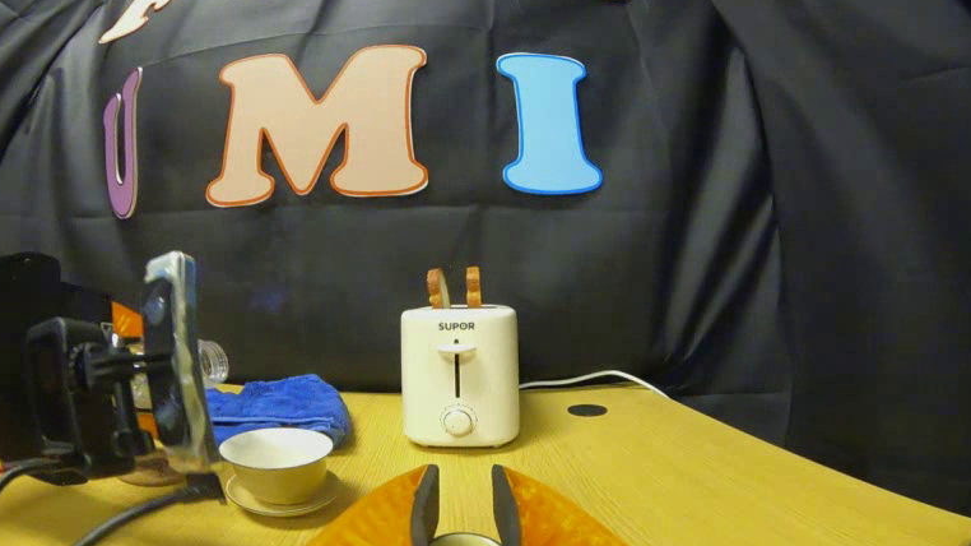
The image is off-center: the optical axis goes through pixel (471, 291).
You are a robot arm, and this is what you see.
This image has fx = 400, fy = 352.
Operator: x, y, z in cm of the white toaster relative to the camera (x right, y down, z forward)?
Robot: -0.9, 5.6, 41.2
